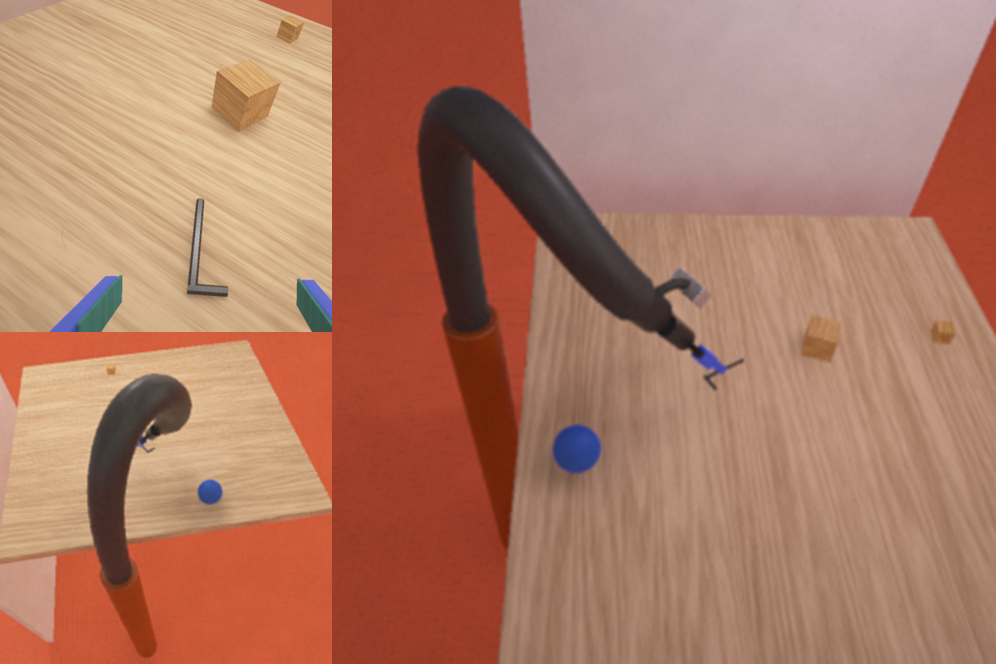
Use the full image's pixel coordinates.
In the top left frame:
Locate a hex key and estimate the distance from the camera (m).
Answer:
(196, 260), 0.196 m

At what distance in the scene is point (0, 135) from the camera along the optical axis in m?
0.285

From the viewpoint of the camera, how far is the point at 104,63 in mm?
360

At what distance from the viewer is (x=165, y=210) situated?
22.9 cm

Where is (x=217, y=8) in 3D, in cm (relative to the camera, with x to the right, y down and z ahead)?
(9.8, -29.1, 47.0)

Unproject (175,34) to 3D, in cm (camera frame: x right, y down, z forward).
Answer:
(1.8, -20.6, 41.0)

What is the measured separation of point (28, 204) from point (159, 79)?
0.204 metres

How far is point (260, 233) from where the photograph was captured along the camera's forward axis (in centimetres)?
21.1

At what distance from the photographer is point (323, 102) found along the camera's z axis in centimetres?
31.4

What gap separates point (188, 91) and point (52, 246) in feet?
0.726

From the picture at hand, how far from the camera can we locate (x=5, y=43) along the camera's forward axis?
38.2 centimetres

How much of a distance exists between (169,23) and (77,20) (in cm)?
13.7

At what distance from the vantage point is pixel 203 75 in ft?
1.135

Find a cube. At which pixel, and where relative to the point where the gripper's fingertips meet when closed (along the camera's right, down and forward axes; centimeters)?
(244, 94), offset (5.8, -12.8, 12.9)

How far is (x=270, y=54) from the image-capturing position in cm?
38.1

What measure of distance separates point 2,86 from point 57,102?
6.6cm
